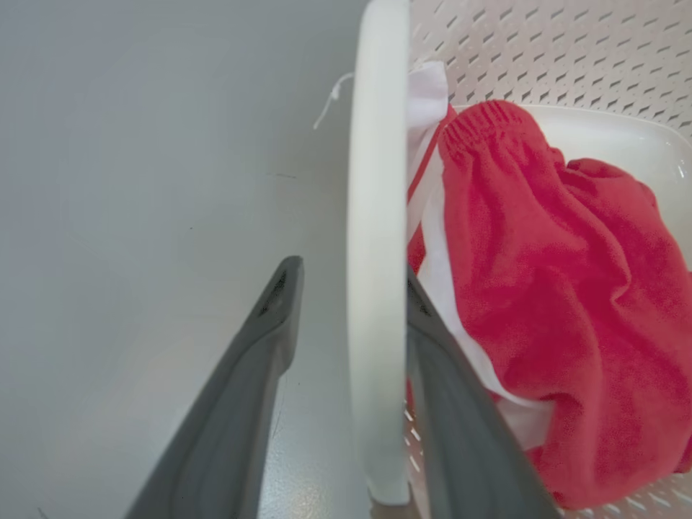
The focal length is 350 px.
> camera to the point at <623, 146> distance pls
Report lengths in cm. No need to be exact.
Approximately 22 centimetres.
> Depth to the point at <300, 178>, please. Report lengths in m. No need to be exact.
Approximately 0.22 metres.
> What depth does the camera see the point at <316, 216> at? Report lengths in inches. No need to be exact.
Approximately 9 inches.
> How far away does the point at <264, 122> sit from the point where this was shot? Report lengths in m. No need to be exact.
Approximately 0.22 metres.
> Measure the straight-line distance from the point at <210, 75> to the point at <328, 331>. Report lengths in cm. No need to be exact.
Approximately 18 centimetres.
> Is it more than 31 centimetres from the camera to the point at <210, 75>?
No.
